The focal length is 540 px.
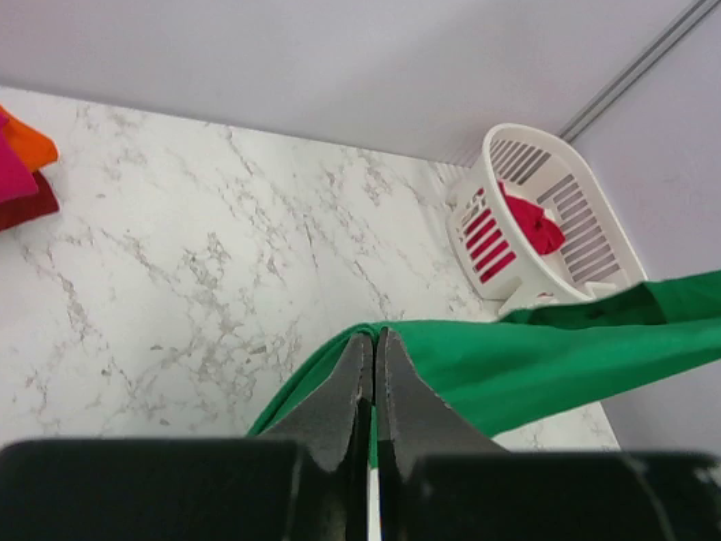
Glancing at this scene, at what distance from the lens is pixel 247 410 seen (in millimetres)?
662

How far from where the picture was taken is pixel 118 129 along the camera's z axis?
792 mm

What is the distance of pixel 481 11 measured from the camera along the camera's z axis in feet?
2.663

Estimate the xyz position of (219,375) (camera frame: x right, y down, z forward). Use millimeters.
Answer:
(-175, 130, 668)

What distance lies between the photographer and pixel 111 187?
737 millimetres

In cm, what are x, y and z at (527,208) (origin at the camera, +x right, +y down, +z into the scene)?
(33.9, -12.6, 107.3)

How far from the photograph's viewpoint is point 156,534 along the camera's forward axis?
0.103 feet

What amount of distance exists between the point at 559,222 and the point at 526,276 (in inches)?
12.82

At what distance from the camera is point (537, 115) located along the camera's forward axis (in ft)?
3.467

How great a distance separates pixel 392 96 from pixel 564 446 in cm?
65.8

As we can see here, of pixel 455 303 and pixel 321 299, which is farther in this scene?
pixel 455 303

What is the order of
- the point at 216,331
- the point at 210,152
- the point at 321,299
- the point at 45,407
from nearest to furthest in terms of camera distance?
1. the point at 45,407
2. the point at 216,331
3. the point at 321,299
4. the point at 210,152

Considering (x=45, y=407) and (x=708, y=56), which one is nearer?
(x=45, y=407)

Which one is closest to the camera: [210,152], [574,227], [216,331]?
[216,331]

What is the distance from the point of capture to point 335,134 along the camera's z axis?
978 mm

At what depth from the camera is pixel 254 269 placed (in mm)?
773

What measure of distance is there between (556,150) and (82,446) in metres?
1.162

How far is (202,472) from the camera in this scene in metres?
0.034

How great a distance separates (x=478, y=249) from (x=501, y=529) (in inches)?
36.53

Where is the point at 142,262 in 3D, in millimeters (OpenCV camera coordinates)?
(-281, -10, 700)

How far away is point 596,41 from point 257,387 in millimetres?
805

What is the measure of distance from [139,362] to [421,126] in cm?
65.3

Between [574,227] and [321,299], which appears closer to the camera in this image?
[321,299]
